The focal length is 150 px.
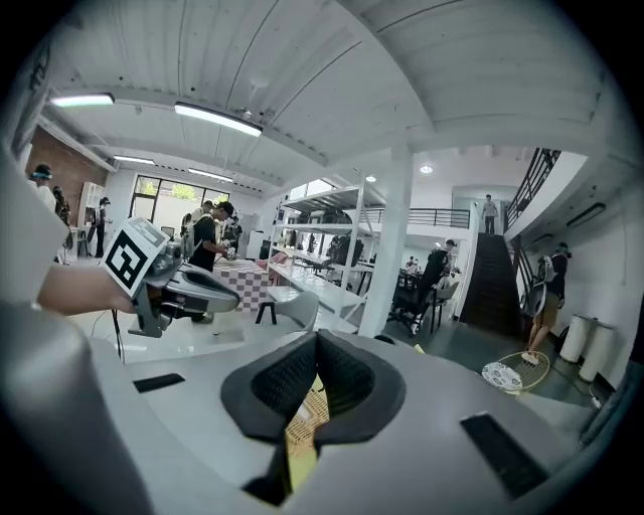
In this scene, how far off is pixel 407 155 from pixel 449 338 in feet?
8.095

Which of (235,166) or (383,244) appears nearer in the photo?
(383,244)

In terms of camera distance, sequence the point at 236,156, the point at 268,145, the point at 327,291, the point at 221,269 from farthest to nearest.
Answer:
the point at 236,156
the point at 268,145
the point at 327,291
the point at 221,269

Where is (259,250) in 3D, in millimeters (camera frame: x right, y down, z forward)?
(-2289, -137, 5476)

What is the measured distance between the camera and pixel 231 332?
1.520 meters

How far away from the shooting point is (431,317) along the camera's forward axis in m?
2.272

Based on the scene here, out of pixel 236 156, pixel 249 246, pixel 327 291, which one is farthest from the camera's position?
pixel 249 246

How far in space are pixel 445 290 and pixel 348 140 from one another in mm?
2639

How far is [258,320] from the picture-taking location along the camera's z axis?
1.216m

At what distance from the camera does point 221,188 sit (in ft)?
14.602

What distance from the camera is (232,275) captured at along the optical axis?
148.1 cm

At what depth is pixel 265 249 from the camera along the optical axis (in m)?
5.565

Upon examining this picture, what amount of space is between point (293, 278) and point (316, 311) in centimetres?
134.0

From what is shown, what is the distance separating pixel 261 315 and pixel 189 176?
5590 mm

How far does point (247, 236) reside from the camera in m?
5.164

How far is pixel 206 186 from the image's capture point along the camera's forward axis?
13.858 feet

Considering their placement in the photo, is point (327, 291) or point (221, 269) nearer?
point (221, 269)

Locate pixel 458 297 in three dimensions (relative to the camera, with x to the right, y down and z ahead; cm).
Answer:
(275.6, 85.2, 235.7)

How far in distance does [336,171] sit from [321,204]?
907mm

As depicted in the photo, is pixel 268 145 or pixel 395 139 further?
pixel 268 145

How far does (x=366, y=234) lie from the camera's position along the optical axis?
5.958 ft

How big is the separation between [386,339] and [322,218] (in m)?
1.778

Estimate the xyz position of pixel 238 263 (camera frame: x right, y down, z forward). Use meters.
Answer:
(-1.101, 0.115, 1.922)
